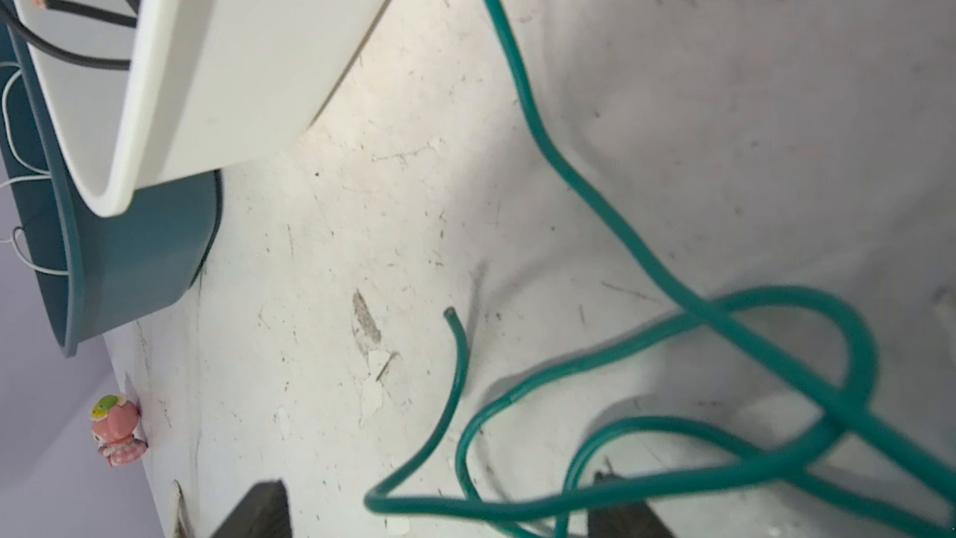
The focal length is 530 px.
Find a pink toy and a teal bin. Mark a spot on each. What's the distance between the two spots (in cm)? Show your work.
Pink toy: at (117, 414), depth ≈ 48.4 cm
Teal bin: at (133, 257), depth ≈ 22.8 cm
Difference across the image ≈ 22.8 cm
Depth difference = 48.4 − 22.8 = 25.6 cm
Distance = √(difference across the image² + depth difference²) = √(22.8² + 25.6²) = 34.3 cm
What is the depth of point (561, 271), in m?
0.118
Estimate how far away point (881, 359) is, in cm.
7.8
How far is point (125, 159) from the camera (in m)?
0.121
